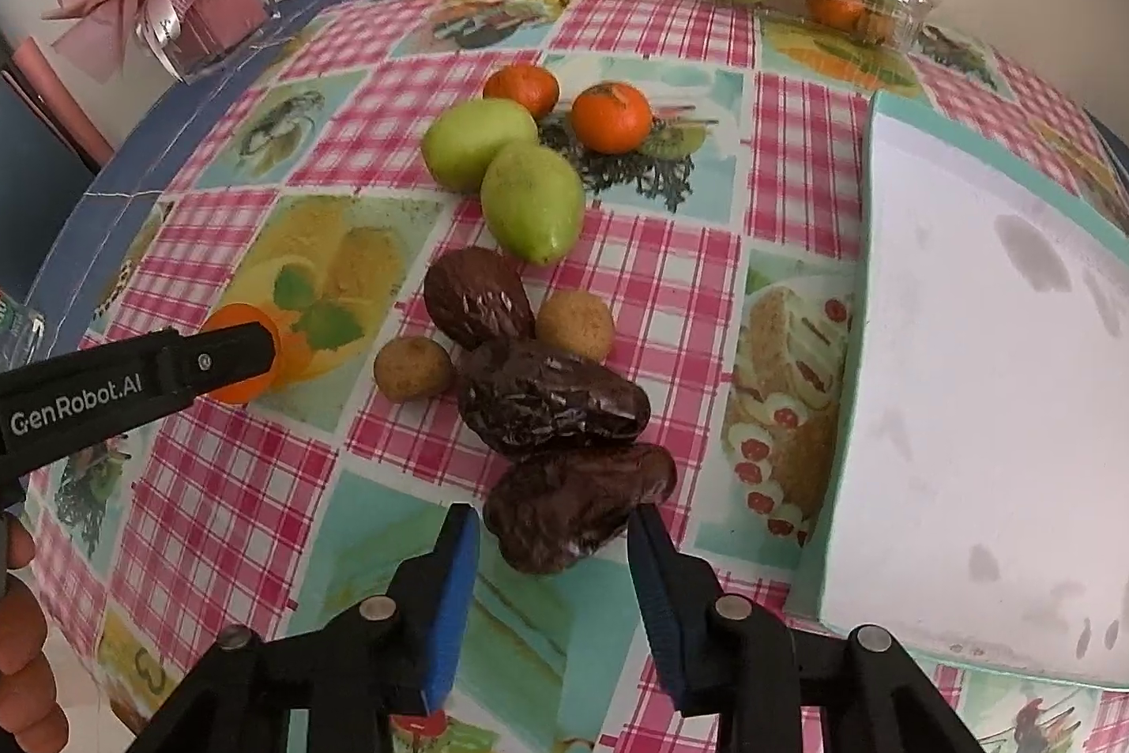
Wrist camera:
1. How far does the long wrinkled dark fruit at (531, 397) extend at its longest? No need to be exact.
5 centimeters
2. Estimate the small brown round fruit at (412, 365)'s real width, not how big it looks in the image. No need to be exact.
3 centimeters
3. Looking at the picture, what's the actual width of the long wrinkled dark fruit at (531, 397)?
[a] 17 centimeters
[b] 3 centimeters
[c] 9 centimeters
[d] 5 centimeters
b
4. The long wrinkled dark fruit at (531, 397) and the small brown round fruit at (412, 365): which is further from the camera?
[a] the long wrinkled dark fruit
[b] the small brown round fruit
b
